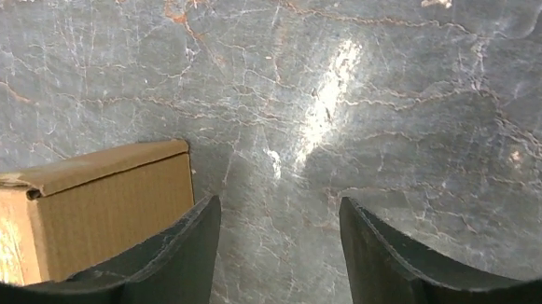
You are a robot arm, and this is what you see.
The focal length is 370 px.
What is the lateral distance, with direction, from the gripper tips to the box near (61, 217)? 8.7 cm left.
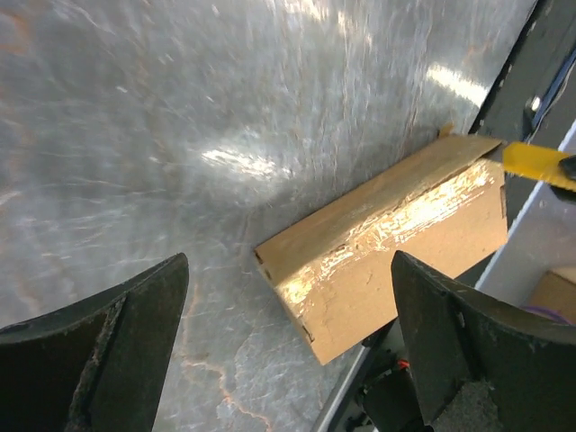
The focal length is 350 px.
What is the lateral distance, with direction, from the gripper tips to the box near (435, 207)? 9.8 cm right.
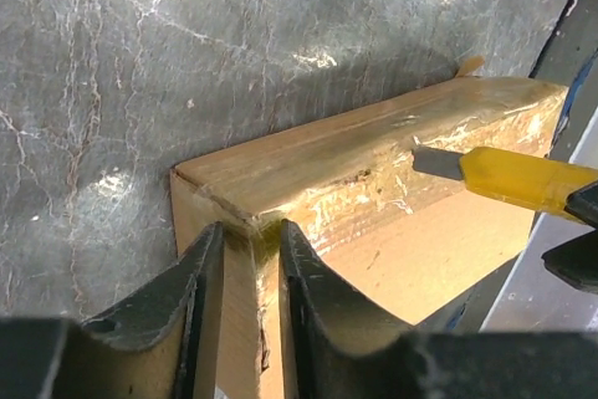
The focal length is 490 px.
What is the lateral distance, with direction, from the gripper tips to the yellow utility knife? 8.6 cm right.
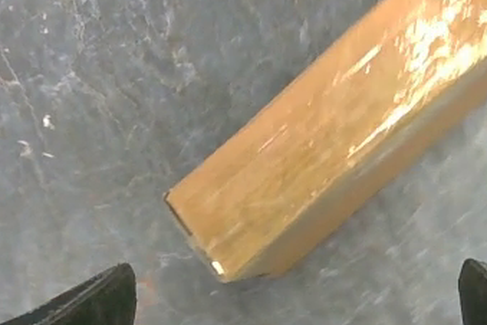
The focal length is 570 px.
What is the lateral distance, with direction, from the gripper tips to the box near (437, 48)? 5.9 cm right.
